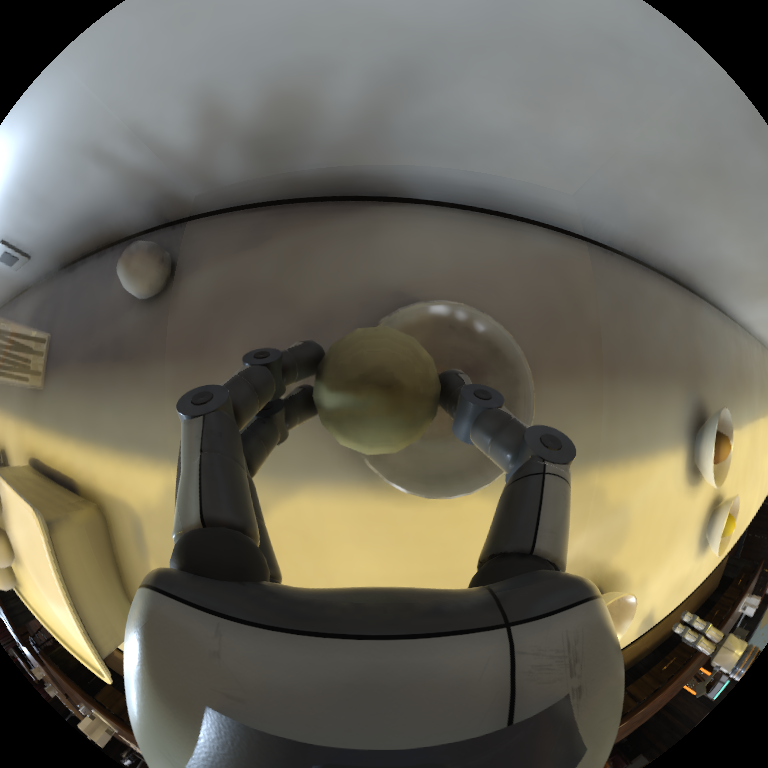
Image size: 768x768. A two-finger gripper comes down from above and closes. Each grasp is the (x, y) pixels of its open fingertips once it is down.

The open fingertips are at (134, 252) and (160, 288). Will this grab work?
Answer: Yes

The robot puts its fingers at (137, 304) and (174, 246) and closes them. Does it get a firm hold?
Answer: No

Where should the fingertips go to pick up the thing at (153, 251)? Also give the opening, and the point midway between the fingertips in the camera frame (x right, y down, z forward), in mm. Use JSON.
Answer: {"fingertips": [[127, 297], [162, 241]], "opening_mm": 69, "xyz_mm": [-248, -119, 195]}

